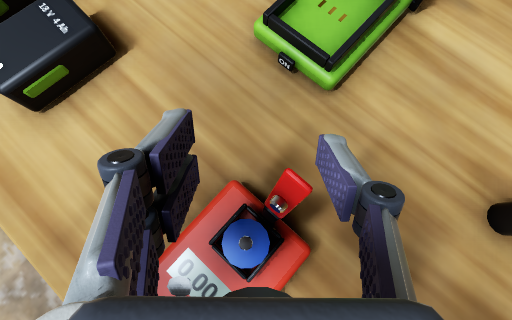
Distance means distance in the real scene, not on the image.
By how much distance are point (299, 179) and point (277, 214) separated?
61 mm

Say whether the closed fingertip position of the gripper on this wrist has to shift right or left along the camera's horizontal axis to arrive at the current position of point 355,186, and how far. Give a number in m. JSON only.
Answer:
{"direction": "right", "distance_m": 0.037}

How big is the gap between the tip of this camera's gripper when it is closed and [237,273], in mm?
126

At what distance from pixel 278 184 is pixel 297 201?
0.042 ft

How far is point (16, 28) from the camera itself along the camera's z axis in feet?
0.900

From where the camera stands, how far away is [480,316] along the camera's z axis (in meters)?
0.251

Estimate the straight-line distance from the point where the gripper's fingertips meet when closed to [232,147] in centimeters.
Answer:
16.4

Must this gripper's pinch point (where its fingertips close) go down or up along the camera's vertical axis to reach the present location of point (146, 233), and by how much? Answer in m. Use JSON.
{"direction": "down", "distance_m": 0.025}

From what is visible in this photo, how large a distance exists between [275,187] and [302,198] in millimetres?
20

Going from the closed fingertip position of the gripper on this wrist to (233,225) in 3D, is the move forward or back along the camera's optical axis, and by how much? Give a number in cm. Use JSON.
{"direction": "forward", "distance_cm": 5.4}

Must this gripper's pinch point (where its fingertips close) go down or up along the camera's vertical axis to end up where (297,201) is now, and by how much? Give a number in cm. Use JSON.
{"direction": "down", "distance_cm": 2.0}

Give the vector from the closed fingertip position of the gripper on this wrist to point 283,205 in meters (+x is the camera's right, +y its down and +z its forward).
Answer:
(0.015, 0.023, 0.012)

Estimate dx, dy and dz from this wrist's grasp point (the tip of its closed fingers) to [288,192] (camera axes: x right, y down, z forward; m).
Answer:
(0.016, 0.015, 0.004)

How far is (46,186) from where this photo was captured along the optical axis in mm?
282

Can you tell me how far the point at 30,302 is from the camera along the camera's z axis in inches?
41.95

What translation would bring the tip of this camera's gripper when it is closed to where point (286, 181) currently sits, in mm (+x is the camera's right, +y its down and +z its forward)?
(14, 9, -4)

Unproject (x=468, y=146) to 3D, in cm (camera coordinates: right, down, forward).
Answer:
(23.4, -1.5, 29.5)

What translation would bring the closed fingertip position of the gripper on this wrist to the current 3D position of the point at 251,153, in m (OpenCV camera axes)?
(-0.005, -0.009, 0.159)

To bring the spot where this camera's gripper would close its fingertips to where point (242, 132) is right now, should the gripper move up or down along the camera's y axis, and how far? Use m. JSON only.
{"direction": "up", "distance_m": 0.032}

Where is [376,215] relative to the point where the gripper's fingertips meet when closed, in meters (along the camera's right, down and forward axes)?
(0.039, 0.016, -0.046)
